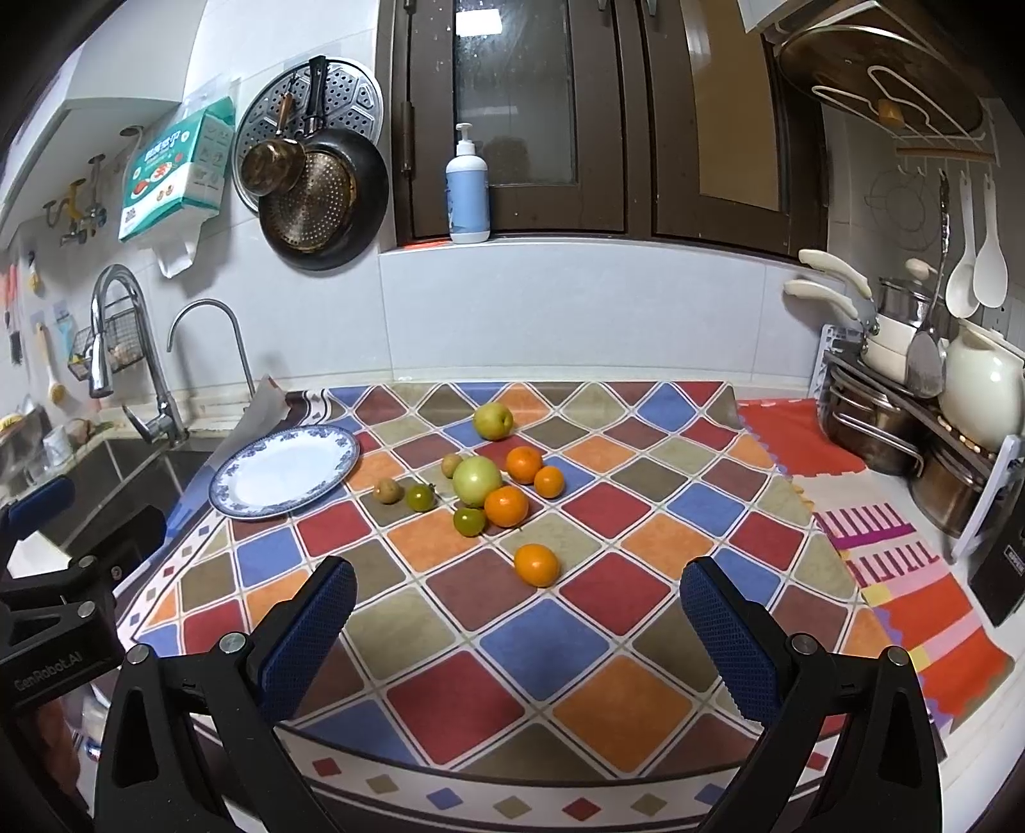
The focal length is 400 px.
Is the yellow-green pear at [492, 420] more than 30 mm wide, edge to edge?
yes
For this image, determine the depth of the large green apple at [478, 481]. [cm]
approximately 37.1 cm
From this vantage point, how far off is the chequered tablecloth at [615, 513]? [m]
approximately 0.374 m
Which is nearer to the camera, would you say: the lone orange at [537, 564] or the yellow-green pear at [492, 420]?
the lone orange
